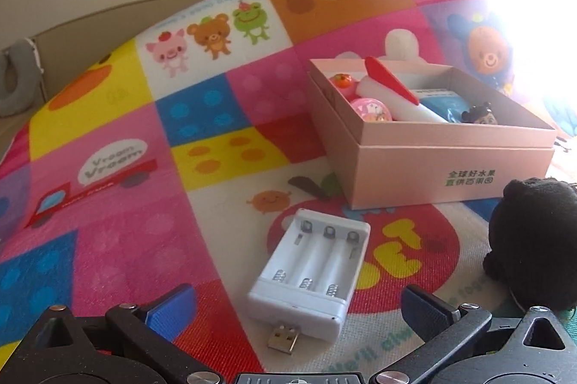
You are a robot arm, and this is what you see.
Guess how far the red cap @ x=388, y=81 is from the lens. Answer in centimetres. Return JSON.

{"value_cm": 28.6}

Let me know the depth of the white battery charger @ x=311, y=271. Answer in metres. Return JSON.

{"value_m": 0.175}

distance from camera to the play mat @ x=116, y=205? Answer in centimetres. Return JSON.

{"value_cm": 24.2}

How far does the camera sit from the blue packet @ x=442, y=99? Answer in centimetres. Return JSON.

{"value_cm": 31.1}

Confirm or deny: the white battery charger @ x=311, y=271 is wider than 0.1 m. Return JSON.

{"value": false}

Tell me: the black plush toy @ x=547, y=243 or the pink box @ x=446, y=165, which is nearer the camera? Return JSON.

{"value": "black plush toy"}

